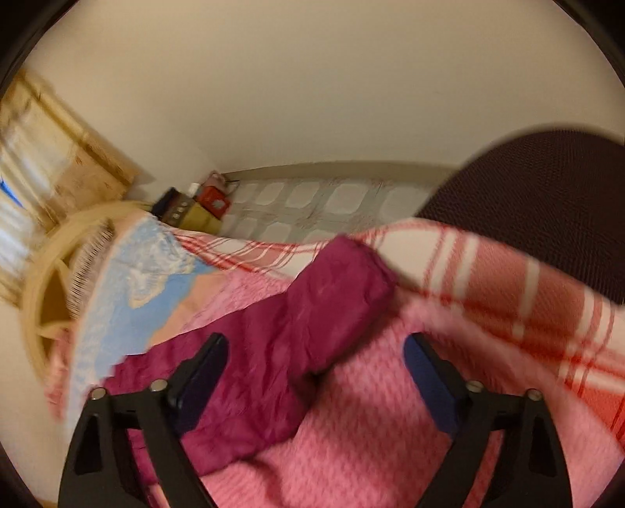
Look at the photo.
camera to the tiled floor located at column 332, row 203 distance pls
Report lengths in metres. 1.104
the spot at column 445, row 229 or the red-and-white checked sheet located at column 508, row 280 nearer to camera red-and-white checked sheet located at column 508, row 280
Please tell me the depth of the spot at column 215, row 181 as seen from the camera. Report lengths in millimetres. 1568
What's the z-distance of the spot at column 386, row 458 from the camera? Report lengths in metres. 0.095
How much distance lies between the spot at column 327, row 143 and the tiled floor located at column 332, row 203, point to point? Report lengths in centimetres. 29.5
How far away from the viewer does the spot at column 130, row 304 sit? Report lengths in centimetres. 40.8
